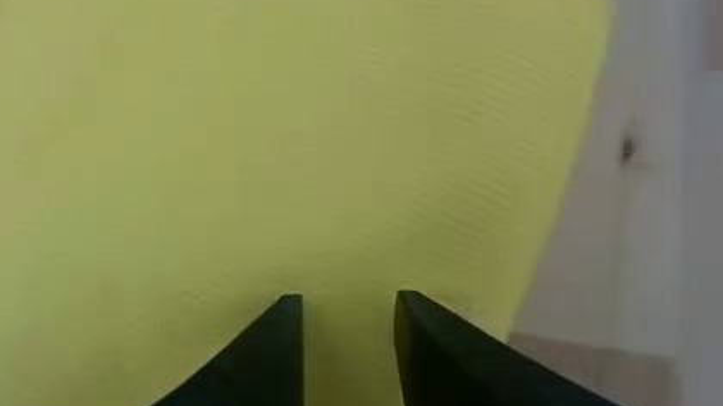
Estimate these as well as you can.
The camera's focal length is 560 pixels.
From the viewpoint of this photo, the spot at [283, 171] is 12.5 cm away.
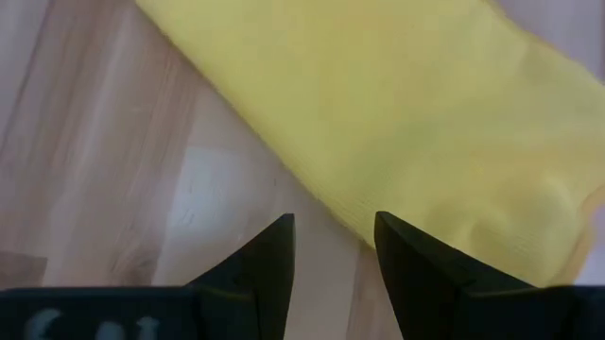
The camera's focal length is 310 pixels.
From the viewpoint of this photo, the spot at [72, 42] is 14.3 cm away.
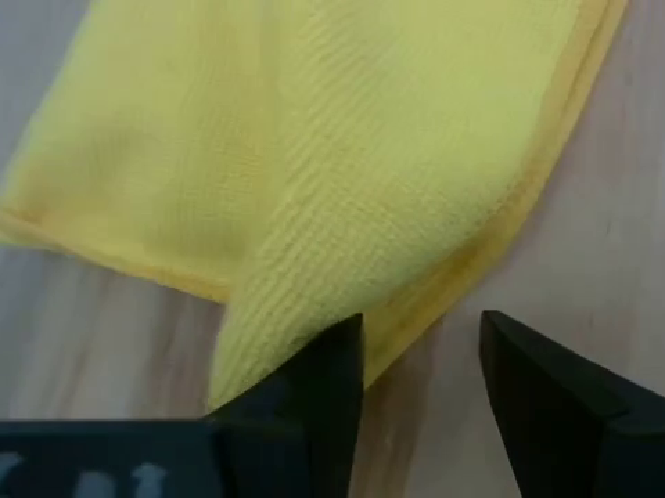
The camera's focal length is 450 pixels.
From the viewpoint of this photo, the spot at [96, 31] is 14.5 cm away.
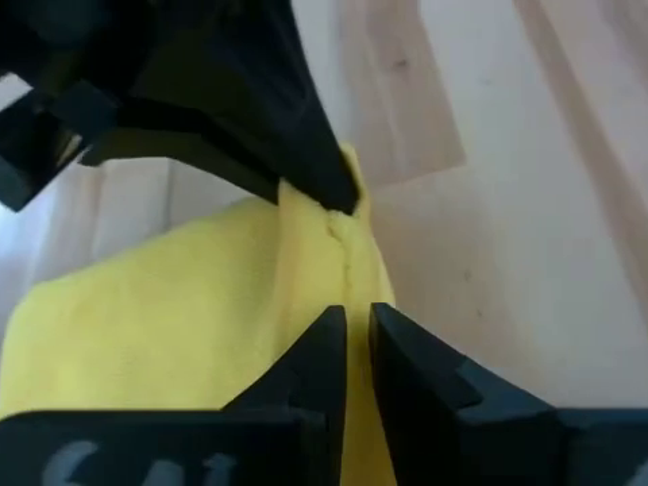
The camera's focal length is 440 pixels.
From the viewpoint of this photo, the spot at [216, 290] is 17.1 cm away.
